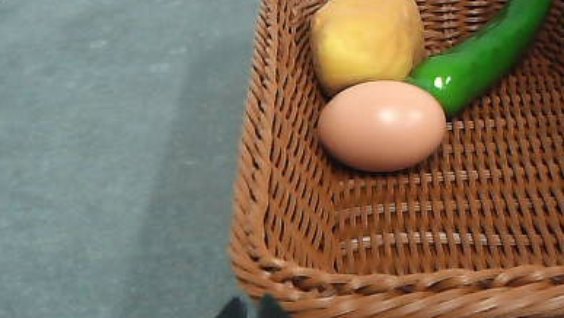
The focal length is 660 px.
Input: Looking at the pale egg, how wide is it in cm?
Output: 5.9
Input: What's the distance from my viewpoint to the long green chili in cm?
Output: 36.1
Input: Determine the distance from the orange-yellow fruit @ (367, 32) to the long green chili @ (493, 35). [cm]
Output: 7.4
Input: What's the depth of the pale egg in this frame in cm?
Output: 30.2
